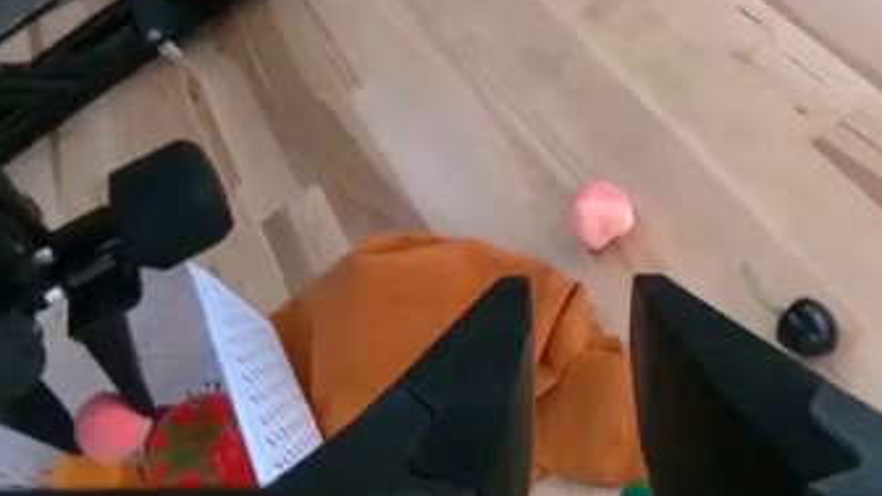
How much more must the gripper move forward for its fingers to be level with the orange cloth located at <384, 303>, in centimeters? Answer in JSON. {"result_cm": 26.8}
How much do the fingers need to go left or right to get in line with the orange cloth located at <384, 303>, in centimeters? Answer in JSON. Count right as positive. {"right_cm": -7.2}
